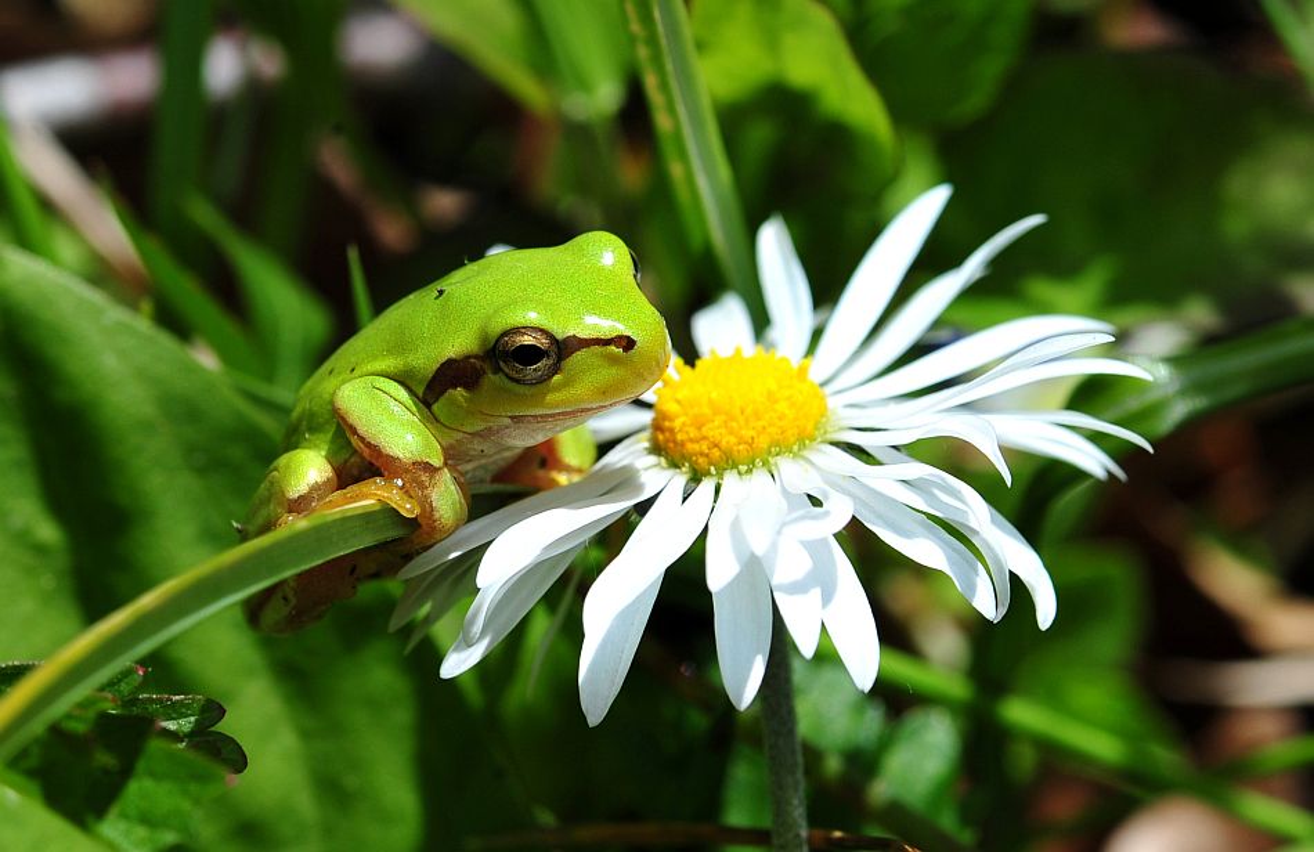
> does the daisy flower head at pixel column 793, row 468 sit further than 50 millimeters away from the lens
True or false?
True.
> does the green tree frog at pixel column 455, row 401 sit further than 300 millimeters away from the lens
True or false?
False.
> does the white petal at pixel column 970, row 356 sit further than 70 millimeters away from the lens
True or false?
True.
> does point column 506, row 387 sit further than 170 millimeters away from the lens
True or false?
False.
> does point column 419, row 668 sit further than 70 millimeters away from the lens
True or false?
True.
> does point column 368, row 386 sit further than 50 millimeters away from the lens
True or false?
True.
